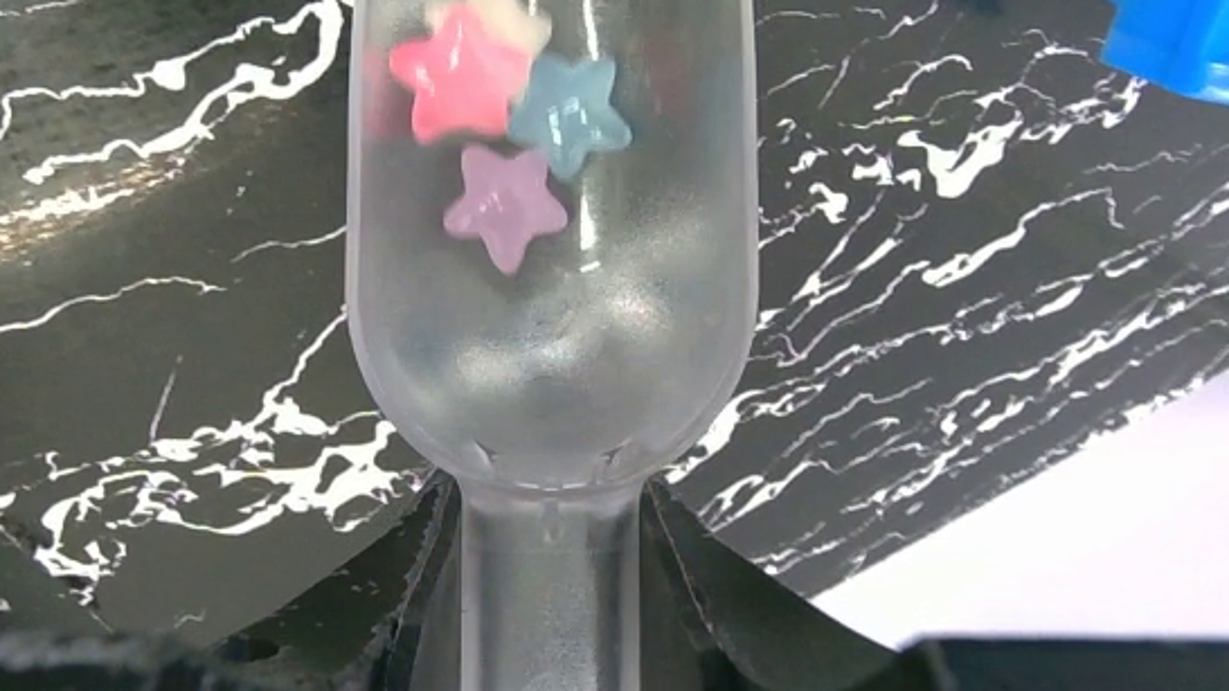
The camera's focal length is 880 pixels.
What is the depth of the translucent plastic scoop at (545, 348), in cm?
13.1
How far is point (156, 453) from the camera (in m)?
0.259
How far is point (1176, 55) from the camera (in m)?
0.267
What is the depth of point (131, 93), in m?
0.199
